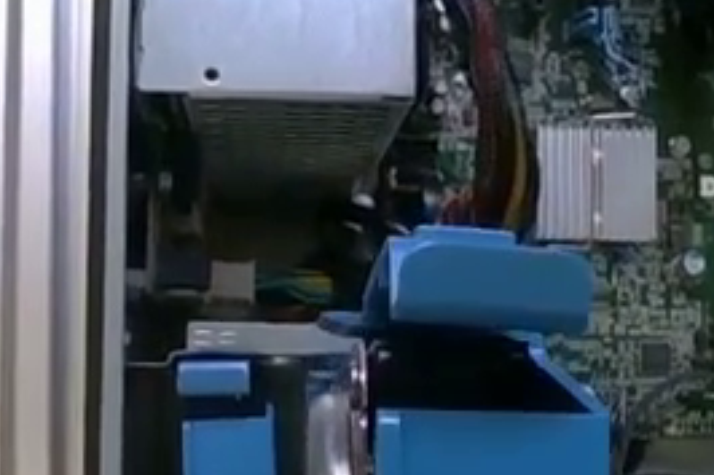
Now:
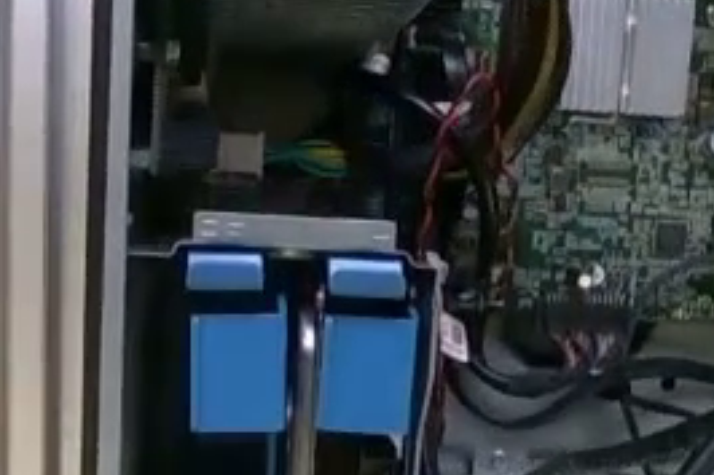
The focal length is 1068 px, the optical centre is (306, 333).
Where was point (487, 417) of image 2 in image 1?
out of view
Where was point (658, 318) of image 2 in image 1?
[651, 435]
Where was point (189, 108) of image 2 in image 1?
[183, 239]
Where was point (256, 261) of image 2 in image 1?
[245, 367]
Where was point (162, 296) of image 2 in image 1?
[159, 406]
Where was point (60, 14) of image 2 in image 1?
[63, 174]
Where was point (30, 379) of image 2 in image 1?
out of view
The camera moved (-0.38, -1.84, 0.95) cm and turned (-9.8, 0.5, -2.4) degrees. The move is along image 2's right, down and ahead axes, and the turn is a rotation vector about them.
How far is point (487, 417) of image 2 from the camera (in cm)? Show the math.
Match in image 1: out of view, so can't triangulate
Depth by eye ≈ 38.6 cm
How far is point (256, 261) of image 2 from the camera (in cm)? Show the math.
Match in image 1: (245, 367)
Lens distortion: small
With the camera's turn undone = (245, 367) rotated by (9.8, -0.5, 2.4) degrees = (237, 181)
Parallax in y = 181 − 261 = -80 px
Pixels from centre = 181 − 333 = -152 px
Depth = (focal length × move down − pixels from centre × move ahead) / parallax = (1068 × (-1.84) − (-152) × 0.95) / (-80) = (-1965.12 − (-144.4)) / (-80) = -1820.72 / (-80) = 22.8 cm
